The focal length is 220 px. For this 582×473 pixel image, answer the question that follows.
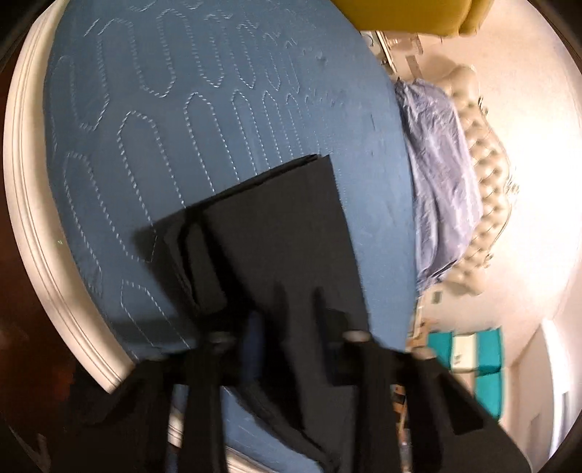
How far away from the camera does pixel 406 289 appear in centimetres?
86.0

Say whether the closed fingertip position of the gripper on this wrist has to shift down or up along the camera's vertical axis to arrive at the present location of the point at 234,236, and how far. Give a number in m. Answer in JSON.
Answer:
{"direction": "up", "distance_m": 0.036}

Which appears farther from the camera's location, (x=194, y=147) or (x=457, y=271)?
(x=457, y=271)

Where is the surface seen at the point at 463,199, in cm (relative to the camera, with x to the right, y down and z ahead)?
(108.0, -24.2, 107.4)

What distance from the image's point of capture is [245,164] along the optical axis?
121 millimetres

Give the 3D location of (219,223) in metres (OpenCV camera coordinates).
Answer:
(-0.034, -0.008, 0.105)

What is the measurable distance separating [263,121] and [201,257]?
9.6cm

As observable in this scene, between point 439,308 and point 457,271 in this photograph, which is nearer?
point 457,271

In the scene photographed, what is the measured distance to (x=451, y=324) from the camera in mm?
1992

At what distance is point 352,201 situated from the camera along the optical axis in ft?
0.852

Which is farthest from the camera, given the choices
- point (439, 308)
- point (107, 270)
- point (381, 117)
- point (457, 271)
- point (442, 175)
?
point (439, 308)

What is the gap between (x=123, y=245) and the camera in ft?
0.225

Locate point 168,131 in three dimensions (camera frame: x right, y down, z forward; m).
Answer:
(-0.054, -0.048, 0.081)

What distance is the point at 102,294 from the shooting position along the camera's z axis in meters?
0.060

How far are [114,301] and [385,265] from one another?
457mm

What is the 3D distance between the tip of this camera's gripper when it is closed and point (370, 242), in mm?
237

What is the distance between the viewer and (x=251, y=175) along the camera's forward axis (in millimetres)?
127

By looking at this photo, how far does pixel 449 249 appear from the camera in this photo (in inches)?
46.28

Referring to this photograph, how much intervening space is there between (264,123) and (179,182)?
76 millimetres

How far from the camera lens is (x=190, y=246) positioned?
0.303ft

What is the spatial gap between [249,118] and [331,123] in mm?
130

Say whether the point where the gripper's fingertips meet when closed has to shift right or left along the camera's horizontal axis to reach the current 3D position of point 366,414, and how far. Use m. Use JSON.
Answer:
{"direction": "right", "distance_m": 0.019}

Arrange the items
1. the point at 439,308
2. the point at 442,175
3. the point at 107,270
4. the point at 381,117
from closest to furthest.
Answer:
the point at 107,270, the point at 381,117, the point at 442,175, the point at 439,308

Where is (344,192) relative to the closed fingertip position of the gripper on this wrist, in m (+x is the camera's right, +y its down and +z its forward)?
(0.060, -0.086, 0.107)

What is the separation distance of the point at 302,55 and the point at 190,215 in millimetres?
202

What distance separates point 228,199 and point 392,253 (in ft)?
1.653

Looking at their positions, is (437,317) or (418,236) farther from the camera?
(437,317)
